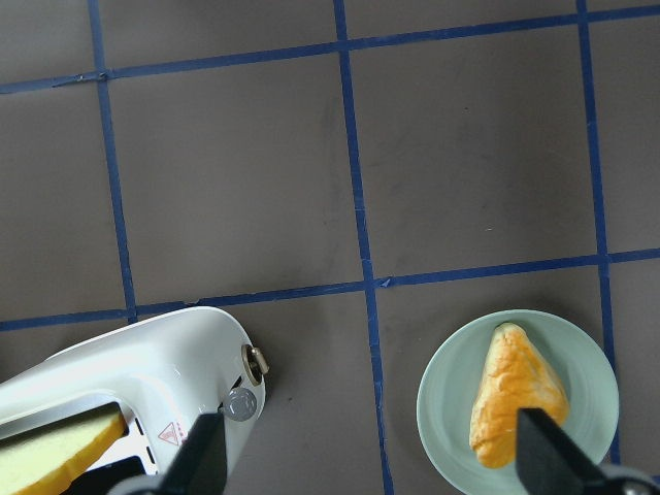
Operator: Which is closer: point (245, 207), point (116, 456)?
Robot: point (116, 456)
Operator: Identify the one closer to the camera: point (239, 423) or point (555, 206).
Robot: point (239, 423)
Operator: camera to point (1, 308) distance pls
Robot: 49 centimeters
